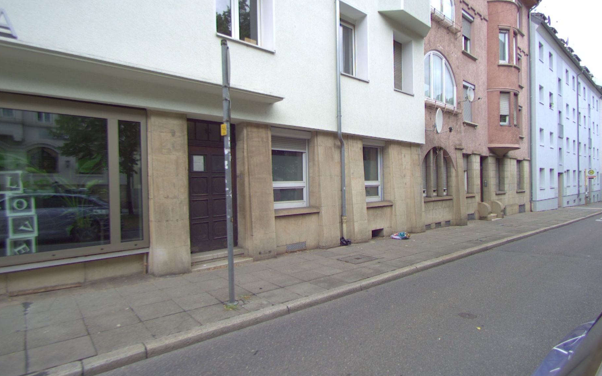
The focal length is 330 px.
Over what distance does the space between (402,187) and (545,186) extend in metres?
19.0

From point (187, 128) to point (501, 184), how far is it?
18.7m

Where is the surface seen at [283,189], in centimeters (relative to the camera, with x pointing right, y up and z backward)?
(-42, -4, -792)

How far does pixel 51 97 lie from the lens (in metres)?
4.77

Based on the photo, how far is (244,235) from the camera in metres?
6.94

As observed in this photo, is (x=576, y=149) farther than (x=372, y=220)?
Yes

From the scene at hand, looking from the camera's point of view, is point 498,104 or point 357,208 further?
point 498,104

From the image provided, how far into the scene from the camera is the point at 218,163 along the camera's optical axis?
22.5ft

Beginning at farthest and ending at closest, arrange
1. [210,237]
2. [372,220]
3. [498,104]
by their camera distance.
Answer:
[498,104]
[372,220]
[210,237]

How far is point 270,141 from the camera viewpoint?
23.7 feet

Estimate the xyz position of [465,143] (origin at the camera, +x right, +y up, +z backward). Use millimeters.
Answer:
(7674, 2007, -15210)

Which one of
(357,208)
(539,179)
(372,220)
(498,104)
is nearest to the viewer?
(357,208)

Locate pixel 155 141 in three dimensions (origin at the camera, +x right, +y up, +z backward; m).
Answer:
(-2.50, 0.77, -5.59)

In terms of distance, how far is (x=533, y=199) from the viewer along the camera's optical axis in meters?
22.0

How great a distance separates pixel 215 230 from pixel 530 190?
22671mm

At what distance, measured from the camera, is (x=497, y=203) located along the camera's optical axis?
17.2 meters

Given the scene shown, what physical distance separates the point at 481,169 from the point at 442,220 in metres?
5.56

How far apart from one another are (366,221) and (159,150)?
18.9 ft

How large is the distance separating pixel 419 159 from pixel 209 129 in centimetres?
754

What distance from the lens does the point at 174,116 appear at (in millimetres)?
5833

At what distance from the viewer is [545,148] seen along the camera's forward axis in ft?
74.6

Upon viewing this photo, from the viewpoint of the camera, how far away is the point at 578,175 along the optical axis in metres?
30.5

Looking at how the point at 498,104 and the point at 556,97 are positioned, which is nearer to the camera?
the point at 498,104
